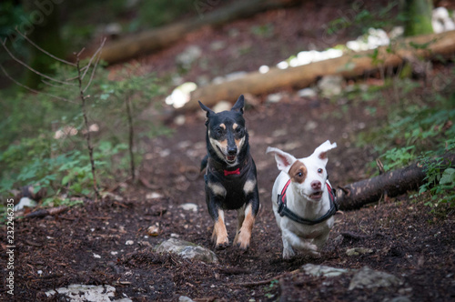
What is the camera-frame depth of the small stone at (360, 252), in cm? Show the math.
Edges: (345, 252), (373, 251)
Actual size across the view ≈ 26.1 cm
Size in pixels = √((373 - 345)² + (252 - 251)²) = 28 px
Focal length ≈ 420 px
Distance = focal length · actual size / size in pixels = 420 · 26.1 / 28 = 391.5 cm
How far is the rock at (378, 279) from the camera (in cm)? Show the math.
Edges: (348, 286), (402, 282)
Actual size across the view ≈ 38.6 cm
Size in pixels = √((402 - 348)² + (286 - 282)²) = 54 px
Distance = focal length · actual size / size in pixels = 420 · 38.6 / 54 = 300.2 cm
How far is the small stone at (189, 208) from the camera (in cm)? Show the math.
Edges: (179, 205), (197, 209)
Actual size across the view ≈ 28.9 cm
Size in pixels = √((197 - 179)² + (209 - 205)²) = 18 px
Distance = focal length · actual size / size in pixels = 420 · 28.9 / 18 = 674.3 cm
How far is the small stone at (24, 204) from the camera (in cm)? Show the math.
Edges: (13, 209), (37, 203)
Actual size across the view ≈ 36.0 cm
Size in pixels = √((37 - 13)² + (209 - 203)²) = 25 px
Distance = focal length · actual size / size in pixels = 420 · 36.0 / 25 = 604.8 cm
